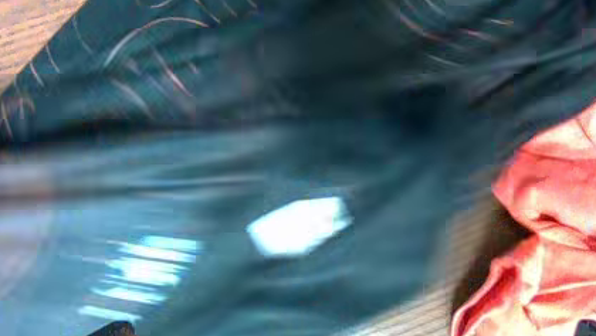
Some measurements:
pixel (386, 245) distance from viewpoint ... 0.265 meters
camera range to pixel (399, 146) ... 0.267 meters
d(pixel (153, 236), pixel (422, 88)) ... 0.179 meters
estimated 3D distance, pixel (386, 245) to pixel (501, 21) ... 0.148 meters
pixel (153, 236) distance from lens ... 0.276 meters
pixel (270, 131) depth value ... 0.274 meters
